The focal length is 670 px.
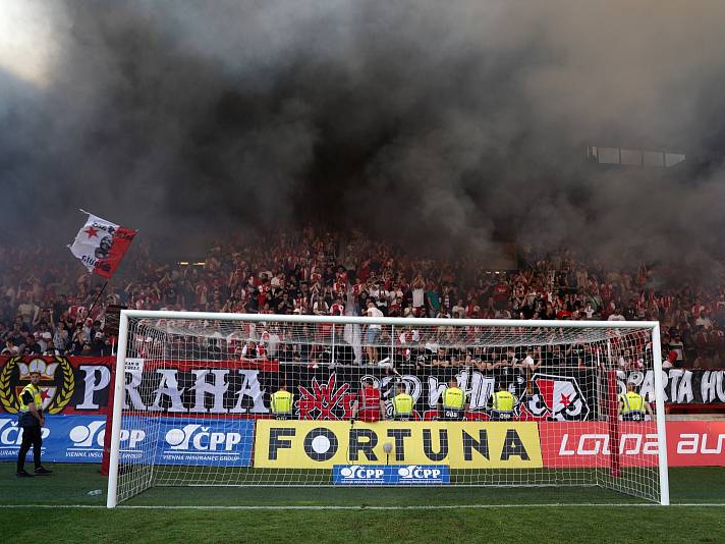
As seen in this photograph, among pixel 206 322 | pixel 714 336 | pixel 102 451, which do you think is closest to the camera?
pixel 206 322

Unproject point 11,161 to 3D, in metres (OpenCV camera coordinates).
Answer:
(-7.62, -2.40, 14.69)

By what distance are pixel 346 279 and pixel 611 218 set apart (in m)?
7.77

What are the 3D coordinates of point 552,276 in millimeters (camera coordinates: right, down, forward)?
(4549, 110, 15922)

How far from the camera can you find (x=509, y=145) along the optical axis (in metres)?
16.5

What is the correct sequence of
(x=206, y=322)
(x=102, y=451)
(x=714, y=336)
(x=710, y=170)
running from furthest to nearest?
(x=710, y=170) > (x=714, y=336) > (x=102, y=451) > (x=206, y=322)

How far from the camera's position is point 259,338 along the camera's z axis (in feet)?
29.8

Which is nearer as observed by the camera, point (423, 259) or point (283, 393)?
point (283, 393)

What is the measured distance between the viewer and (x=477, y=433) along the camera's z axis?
8.13 metres

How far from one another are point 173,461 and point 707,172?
14.5 metres

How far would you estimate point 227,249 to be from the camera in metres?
16.2

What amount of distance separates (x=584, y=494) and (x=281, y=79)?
34.1ft

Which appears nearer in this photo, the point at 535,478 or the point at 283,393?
the point at 535,478

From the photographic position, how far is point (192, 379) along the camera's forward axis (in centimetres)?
980

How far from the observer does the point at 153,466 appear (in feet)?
25.9

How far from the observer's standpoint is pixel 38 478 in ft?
25.4

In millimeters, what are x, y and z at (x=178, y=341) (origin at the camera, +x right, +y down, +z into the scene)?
(-2547, 967, 9330)

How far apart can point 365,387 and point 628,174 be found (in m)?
11.9

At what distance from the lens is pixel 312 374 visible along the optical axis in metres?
9.93

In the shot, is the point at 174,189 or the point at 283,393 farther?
the point at 174,189

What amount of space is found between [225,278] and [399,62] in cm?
591

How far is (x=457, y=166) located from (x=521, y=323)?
10999 millimetres

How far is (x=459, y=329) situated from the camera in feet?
27.2
